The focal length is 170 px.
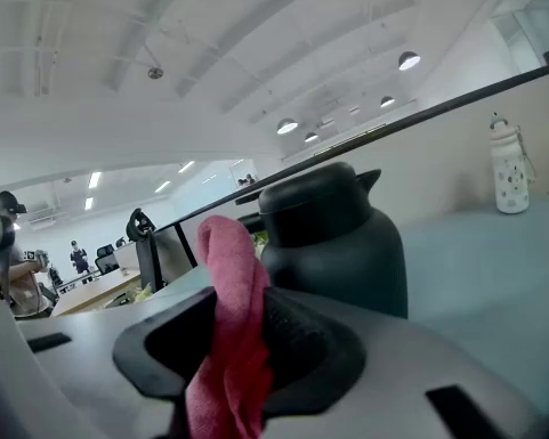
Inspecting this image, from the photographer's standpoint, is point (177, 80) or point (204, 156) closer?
point (177, 80)

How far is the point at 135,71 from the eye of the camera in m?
1.488

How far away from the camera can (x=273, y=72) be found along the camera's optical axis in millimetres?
3163

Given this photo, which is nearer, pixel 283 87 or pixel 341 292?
pixel 341 292

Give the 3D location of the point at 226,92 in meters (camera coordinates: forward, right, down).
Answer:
(3.401, -1.070, -3.076)

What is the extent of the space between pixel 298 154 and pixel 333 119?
1916mm

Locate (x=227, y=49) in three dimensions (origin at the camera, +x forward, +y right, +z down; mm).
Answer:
(2067, -684, -2926)

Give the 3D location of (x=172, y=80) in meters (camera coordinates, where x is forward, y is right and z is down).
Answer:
(2.184, -1.773, -2.547)

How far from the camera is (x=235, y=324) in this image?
82mm

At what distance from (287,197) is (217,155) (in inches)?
159.67

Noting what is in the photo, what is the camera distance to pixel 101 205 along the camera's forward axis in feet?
12.615

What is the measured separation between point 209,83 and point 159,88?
1.107 meters

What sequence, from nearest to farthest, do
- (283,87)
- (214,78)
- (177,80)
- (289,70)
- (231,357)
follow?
(231,357) → (177,80) → (214,78) → (289,70) → (283,87)

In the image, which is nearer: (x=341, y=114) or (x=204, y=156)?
(x=204, y=156)

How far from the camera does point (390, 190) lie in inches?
15.92

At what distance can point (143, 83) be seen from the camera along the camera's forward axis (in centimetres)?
181.4

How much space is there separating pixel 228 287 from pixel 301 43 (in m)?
4.588

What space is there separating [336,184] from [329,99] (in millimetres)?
6193

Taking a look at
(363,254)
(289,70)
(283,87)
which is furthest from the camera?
(283,87)

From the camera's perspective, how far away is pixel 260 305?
0.097 meters

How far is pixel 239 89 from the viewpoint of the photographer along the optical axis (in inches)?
137.02

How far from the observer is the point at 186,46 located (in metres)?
1.681

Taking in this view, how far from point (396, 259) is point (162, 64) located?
3.541 metres
